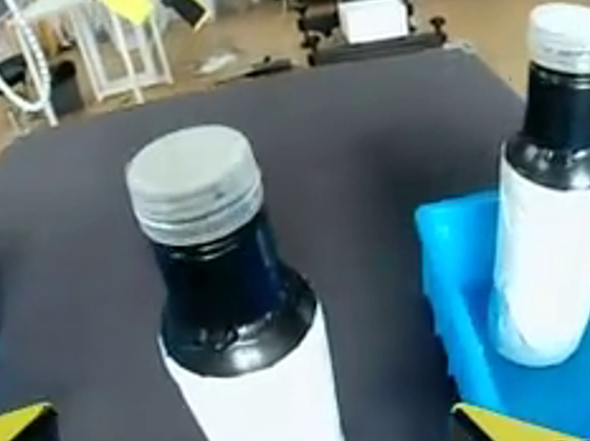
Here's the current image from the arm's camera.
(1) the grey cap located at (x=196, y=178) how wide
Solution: 4 cm, roughly.
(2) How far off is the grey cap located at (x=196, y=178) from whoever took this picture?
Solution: The camera is 15 cm from the grey cap located at (x=196, y=178).
